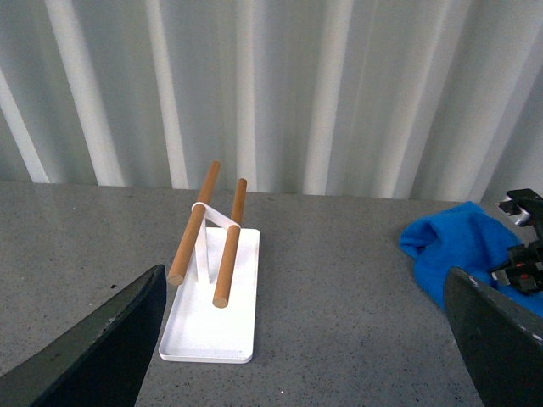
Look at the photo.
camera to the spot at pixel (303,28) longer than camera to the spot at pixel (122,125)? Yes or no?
No.
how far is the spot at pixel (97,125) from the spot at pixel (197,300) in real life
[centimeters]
Roughly 39.9 centimeters.
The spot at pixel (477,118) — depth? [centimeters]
Roughly 62.1 centimeters.
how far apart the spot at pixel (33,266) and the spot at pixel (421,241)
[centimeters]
Roughly 58.5 centimeters.
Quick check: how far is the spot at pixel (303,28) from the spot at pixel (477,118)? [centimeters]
Roughly 36.0 centimeters.
